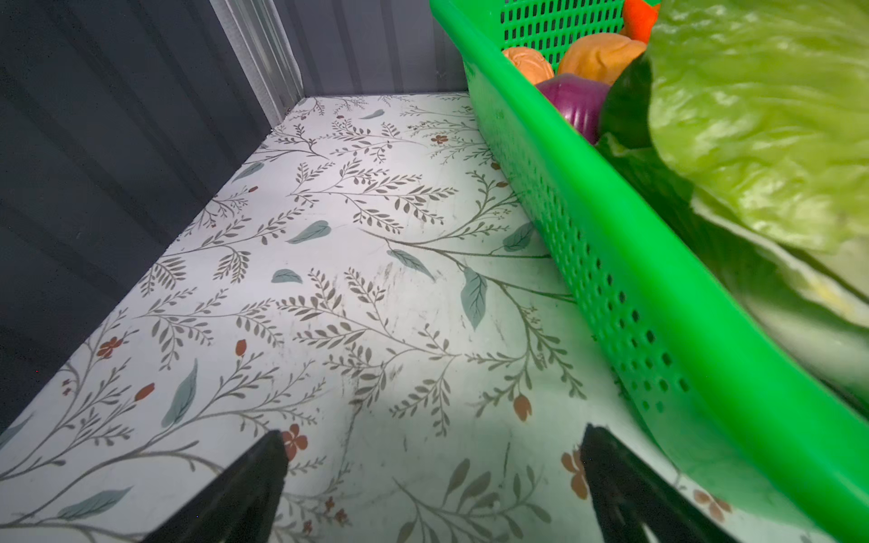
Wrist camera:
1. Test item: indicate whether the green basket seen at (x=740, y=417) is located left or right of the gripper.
right
